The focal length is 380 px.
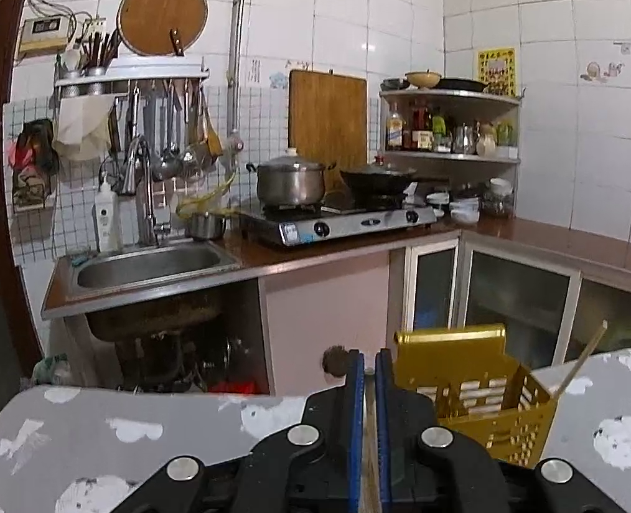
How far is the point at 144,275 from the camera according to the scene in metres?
1.051

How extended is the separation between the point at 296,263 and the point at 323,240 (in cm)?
19.2

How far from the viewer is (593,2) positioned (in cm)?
120.0

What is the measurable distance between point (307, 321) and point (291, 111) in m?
0.928

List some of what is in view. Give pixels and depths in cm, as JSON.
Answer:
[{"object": "grey patterned table", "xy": [132, 449], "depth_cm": 37.2}, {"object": "yellow perforated utensil basket", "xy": [483, 400], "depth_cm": 33.4}, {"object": "pot", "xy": [287, 182], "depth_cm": 128.5}, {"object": "wok", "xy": [378, 178], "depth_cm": 146.4}, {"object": "sink", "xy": [150, 263], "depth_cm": 114.9}]

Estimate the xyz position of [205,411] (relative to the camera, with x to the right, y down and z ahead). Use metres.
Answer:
(-0.146, 0.195, 0.452)

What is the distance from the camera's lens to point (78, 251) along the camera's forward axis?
1.268 meters

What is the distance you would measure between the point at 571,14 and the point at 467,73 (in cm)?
74.3

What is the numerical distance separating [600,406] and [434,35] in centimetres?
225.8

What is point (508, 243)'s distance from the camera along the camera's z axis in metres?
1.343

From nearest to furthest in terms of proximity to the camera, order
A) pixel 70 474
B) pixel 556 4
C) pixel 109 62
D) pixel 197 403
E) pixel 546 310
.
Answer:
pixel 70 474 < pixel 197 403 < pixel 109 62 < pixel 546 310 < pixel 556 4

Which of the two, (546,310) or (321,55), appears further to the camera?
(321,55)

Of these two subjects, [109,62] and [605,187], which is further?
[605,187]

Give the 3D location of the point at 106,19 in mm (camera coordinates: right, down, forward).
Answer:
(-828, -888, 1097)

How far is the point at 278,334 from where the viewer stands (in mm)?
1181

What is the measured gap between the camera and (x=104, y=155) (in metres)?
1.219

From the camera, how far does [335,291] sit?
129.8 cm

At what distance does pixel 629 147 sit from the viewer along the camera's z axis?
1.260 meters
